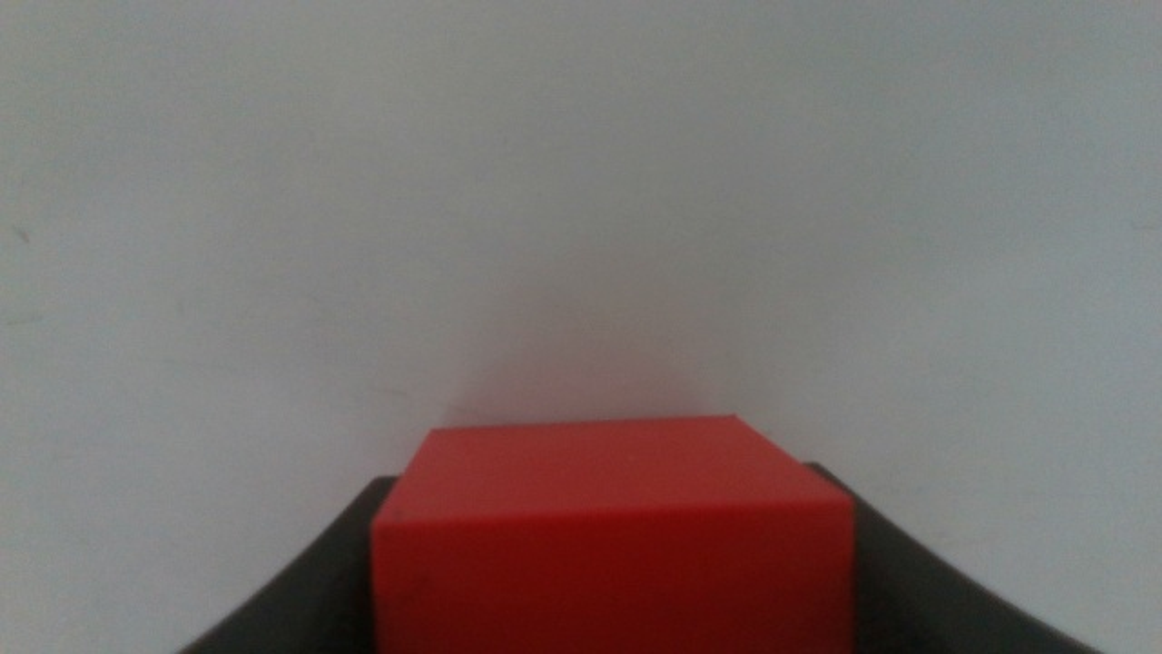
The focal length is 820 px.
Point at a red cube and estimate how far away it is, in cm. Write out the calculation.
Location: (630, 535)
Edges: (373, 535), (852, 535)
Size in the image = 852 - 373 = 479 px
Physical size ~ 5.3 cm
Distance from the camera = focal length * physical size / size in the image = 820 * 5.3 / 479 = 9.1 cm
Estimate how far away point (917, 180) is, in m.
0.14
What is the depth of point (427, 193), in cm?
13.1
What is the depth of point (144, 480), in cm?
12.8
